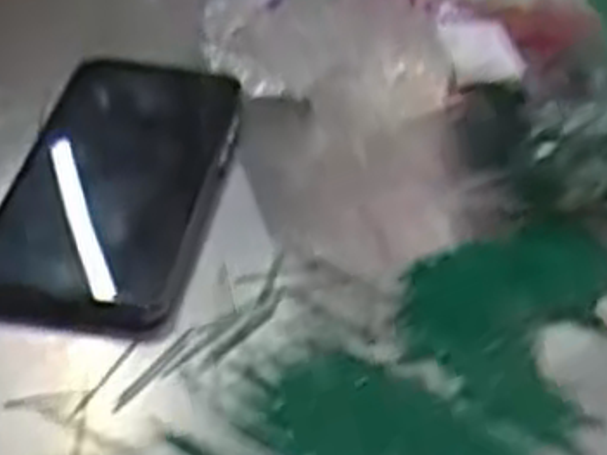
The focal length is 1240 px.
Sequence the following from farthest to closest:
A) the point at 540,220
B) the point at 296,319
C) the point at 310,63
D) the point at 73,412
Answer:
the point at 310,63, the point at 540,220, the point at 296,319, the point at 73,412

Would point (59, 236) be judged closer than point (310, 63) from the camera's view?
Yes

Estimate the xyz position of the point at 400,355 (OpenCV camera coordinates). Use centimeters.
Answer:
(3.7, 4.9, 47.4)

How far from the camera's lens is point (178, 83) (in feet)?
1.941

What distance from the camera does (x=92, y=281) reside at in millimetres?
477

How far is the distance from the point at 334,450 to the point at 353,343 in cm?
5.6

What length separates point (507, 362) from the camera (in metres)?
0.473

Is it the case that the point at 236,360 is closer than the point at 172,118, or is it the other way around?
the point at 236,360

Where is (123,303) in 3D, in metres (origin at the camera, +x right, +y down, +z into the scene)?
(-0.067, 0.029, 0.474)

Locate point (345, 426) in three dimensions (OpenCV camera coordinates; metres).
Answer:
(0.015, 0.071, 0.443)

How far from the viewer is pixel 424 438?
0.436 meters

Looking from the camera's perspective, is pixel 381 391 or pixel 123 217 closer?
pixel 381 391

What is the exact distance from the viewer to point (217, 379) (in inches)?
18.25

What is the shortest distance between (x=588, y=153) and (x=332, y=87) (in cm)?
14.3

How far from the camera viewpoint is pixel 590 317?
1.637ft

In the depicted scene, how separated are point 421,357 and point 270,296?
2.64 inches

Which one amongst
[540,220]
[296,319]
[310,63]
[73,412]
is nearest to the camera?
[73,412]

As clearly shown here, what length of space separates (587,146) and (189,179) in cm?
17.1

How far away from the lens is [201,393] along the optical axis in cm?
45.8

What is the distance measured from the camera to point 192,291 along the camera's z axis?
19.49 inches

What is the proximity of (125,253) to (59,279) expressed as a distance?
3.0cm

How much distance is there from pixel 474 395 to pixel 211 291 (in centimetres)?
11.5

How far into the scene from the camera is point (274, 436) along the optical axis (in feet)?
1.443
